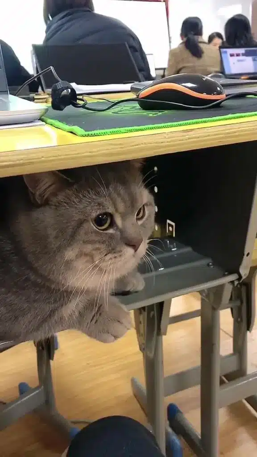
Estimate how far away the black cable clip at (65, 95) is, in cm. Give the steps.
Opposite edges: (62, 80), (62, 110)
True size ≈ 5.7 cm
Size in pixels = 110 − 80 = 30 px
Focal length ≈ 420 px
Depth = focal length × true size / size in pixels = 420 × 5.7 / 30 = 79.8 cm
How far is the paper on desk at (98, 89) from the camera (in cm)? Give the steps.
Opposite edges: (74, 89), (130, 89)
True size ≈ 17.4 cm
Size in pixels = 130 − 74 = 56 px
Depth = focal length × true size / size in pixels = 420 × 17.4 / 56 = 130.5 cm
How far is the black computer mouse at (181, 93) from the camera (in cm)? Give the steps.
Opposite edges: (136, 95), (225, 92)
True size ≈ 15.6 cm
Size in pixels = √((225 − 136)² + (95 − 92)²) = 89 px
Depth = focal length × true size / size in pixels = 420 × 15.6 / 89 = 73.6 cm
